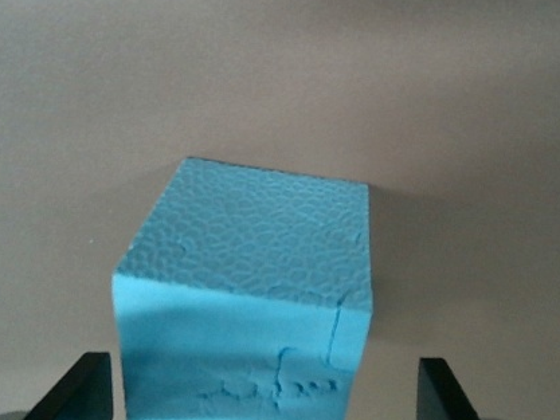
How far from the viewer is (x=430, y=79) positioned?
0.14m

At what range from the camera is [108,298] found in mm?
200

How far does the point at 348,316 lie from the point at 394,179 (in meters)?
0.06

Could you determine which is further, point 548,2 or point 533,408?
point 533,408

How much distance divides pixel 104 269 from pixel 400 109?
120 millimetres

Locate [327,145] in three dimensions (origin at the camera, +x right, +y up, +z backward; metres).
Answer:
(0.014, 0.020, -0.158)

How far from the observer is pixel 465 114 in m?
0.15

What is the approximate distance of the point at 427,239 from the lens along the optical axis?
172mm

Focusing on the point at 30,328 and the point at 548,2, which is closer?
the point at 548,2

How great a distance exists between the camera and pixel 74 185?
176 millimetres

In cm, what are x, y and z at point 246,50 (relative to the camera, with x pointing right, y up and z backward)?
(-0.9, 4.5, -14.6)

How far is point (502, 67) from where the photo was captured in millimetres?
140

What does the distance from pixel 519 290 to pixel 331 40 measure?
0.355 ft

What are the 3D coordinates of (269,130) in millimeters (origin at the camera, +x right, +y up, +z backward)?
(-3, 24, -158)

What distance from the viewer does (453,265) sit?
176 mm

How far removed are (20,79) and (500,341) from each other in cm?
18.6

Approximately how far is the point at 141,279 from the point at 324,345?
44mm

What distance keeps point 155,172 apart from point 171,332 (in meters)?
0.06

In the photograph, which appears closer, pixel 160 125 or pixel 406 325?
pixel 160 125

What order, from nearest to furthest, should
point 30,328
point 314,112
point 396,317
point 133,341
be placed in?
point 133,341, point 314,112, point 396,317, point 30,328

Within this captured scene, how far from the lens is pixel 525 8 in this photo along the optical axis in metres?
0.13

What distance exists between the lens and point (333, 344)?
121 mm

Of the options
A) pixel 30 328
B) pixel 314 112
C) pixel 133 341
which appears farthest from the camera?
pixel 30 328
